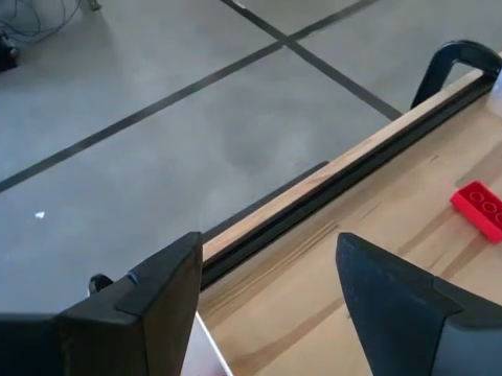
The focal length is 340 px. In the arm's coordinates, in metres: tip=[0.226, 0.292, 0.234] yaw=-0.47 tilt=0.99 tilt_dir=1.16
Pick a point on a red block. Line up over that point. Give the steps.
Red block: at (484, 209)
Where the gripper would land: (282, 370)
Gap right in the image ≈ 0.221 m
Gap up in the image ≈ 0.144 m
Image right, in the arm's axes = (cos(yaw), sin(yaw)) = (cos(-0.47), sin(-0.47)) = (0.892, -0.453)
Image up, in the arm's axes = (-sin(yaw), cos(yaw)) = (0.453, 0.892)
Move = gap right × image right + gap up × image up = 0.221 × (0.892, -0.453) + 0.144 × (0.453, 0.892) = (0.262, 0.028) m
New position = tip + move = (0.226, 0.292) + (0.262, 0.028) = (0.488, 0.320) m
Distance to move = √(0.262² + 0.028²) = 0.263 m
Lined up already (within 0.02 m)? 0.263 ≥ 0.02, so no
